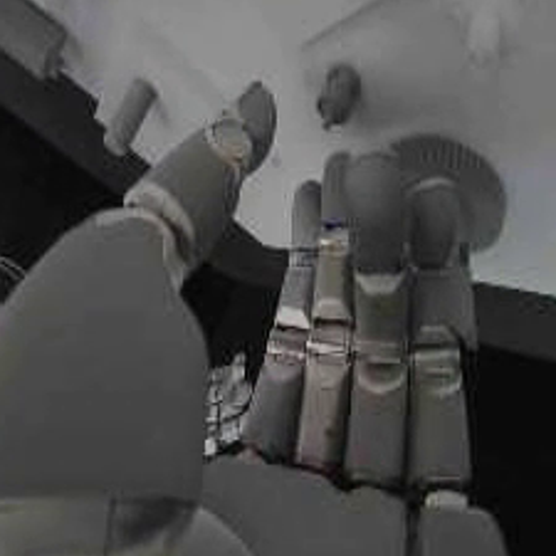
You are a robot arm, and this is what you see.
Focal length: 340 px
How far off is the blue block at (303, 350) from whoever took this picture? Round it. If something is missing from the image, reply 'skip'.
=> skip
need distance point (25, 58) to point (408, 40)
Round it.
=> 9 in
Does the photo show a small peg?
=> Yep
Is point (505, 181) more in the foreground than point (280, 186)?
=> Yep
